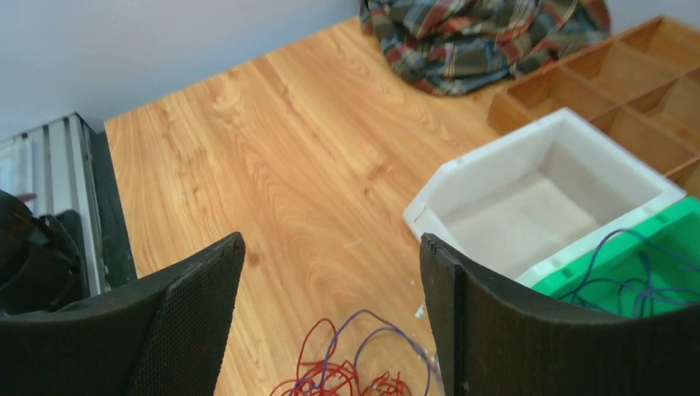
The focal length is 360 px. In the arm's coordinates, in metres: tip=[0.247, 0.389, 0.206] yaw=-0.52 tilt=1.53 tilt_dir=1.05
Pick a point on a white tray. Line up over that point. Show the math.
White tray: pixel (523, 202)
Spot straight below the gripper: (360, 357)
Error right in the picture ≈ 0.174 m
Error up in the picture ≈ 0.145 m
Picture right, in the arm's axes = (cos(yaw), sin(yaw)) = (cos(-0.52), sin(-0.52)) = (0.868, -0.497)
Picture up, in the arm's axes = (-sin(yaw), cos(yaw)) = (0.497, 0.868)
Move = error right × picture right + error up × picture up = 0.174 × (0.868, -0.497) + 0.145 × (0.497, 0.868) = (0.223, 0.039) m
New position = tip + move = (0.247, 0.389) + (0.223, 0.039) = (0.470, 0.428) m
Distance to move = √(0.223² + 0.039²) = 0.226 m
Lined up before the move (within 0.02 m)? 0.226 ≥ 0.02, so no
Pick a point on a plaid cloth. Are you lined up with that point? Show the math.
Plaid cloth: pixel (458, 43)
Spot straight below the gripper: (360, 357)
Error right in the picture ≈ 0.149 m
Error up in the picture ≈ 0.396 m
Picture right, in the arm's axes = (cos(yaw), sin(yaw)) = (cos(-0.52), sin(-0.52)) = (0.868, -0.497)
Picture up, in the arm's axes = (-sin(yaw), cos(yaw)) = (0.497, 0.868)
Move = error right × picture right + error up × picture up = 0.149 × (0.868, -0.497) + 0.396 × (0.497, 0.868) = (0.326, 0.270) m
New position = tip + move = (0.247, 0.389) + (0.326, 0.270) = (0.573, 0.659) m
Distance to move = √(0.326² + 0.270²) = 0.423 m
Lined up (within 0.02 m)? 0.423 ≥ 0.02, so no
